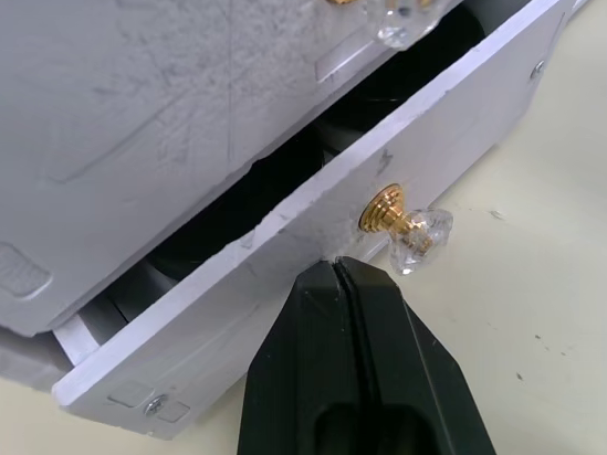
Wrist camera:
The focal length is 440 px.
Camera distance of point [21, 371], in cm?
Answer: around 7.2 cm
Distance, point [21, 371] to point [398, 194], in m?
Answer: around 0.080 m
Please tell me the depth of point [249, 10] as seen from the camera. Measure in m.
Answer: around 0.062 m
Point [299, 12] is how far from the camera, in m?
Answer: around 0.068 m
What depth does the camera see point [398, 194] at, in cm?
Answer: around 9.8 cm
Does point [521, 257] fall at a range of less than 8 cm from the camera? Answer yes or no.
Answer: no
